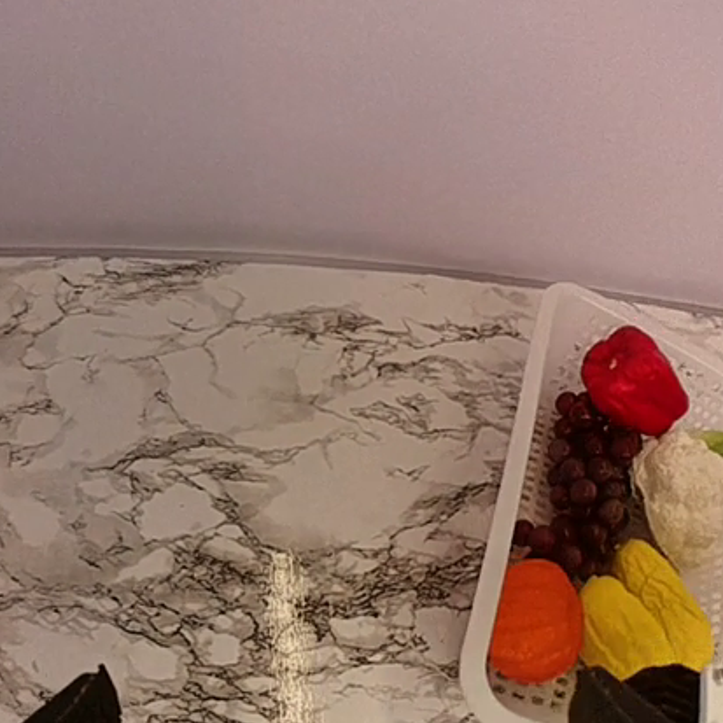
Question: If you ran np.flipud on the photo, which side would the red pepper near (634, 389) appear on, right or left?
A. right
B. left
Answer: A.

Question: If this picture were projected onto a screen, which side would the cauliflower be on for the audience in front: left or right?
A. left
B. right
Answer: B.

